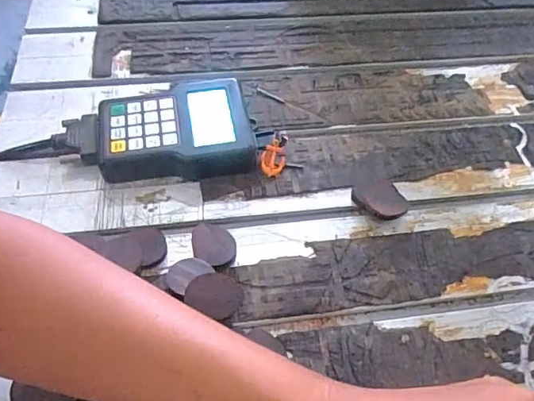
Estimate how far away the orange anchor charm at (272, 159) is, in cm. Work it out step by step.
Edge pixels: (273, 139), (273, 178)
Actual size ≈ 3.8 cm
Apparent size = 178 - 139 = 39 px
Focal length ≈ 470 px
Distance = focal length × actual size / apparent size = 470 × 3.8 / 39 = 45.8 cm
